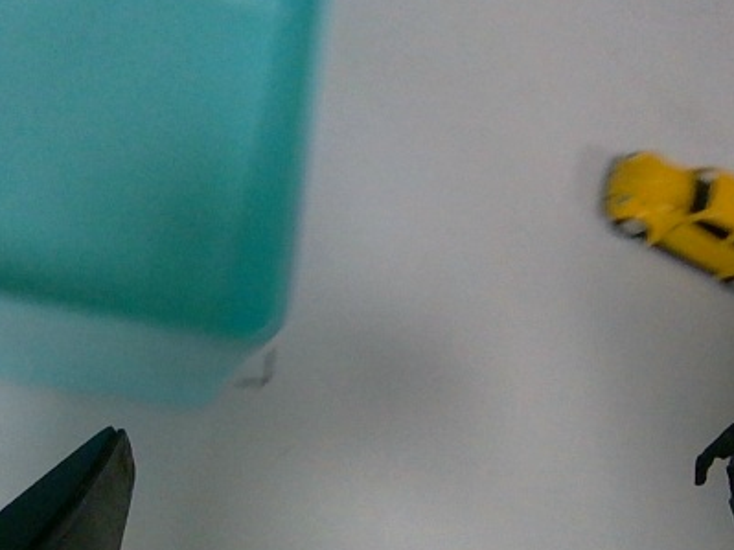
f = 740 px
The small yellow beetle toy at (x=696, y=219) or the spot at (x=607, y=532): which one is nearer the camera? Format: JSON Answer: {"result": "spot at (x=607, y=532)"}
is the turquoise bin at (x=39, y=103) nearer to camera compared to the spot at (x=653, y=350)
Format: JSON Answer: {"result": true}
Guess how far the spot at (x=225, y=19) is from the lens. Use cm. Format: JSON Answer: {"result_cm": 37.8}
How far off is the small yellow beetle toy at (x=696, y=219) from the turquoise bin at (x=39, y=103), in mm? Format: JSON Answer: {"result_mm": 323}
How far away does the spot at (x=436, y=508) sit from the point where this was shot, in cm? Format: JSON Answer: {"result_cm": 30.7}
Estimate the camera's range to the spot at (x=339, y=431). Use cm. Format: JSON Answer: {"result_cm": 30.8}
